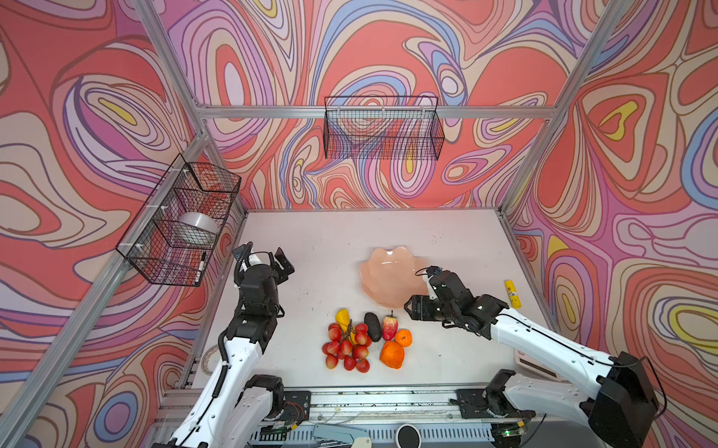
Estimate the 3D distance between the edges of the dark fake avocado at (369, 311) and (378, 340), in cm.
9.0
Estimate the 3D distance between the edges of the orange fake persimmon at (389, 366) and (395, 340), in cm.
7.2
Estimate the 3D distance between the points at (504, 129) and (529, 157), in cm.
16.8
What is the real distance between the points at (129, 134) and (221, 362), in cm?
59.7
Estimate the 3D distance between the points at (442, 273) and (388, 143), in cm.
58.9
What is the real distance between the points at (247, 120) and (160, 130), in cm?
27.5
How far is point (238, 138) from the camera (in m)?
1.006
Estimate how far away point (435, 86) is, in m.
0.899
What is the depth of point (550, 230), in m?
0.974
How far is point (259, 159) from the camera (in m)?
1.080
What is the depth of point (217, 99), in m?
0.901
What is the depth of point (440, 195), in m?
1.226
